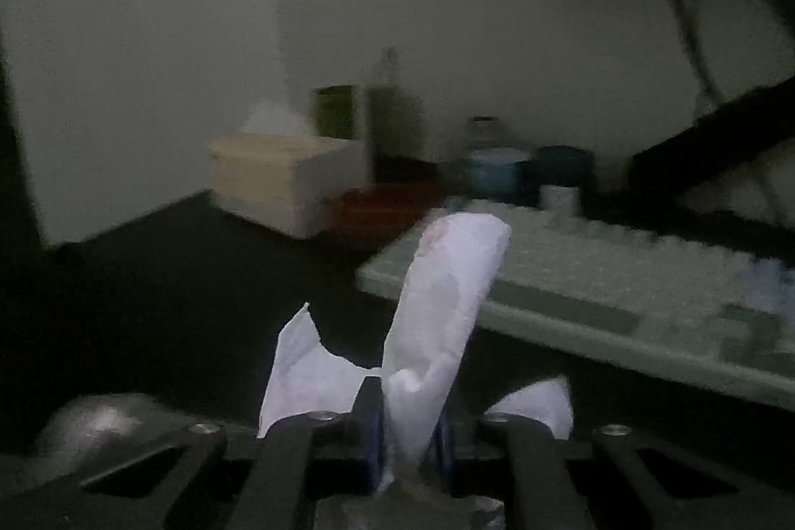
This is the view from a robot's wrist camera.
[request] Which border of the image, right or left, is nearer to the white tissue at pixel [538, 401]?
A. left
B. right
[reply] B
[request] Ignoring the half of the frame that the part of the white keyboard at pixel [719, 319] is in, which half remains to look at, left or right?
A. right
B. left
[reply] B
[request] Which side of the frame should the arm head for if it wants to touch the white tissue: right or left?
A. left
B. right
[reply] B
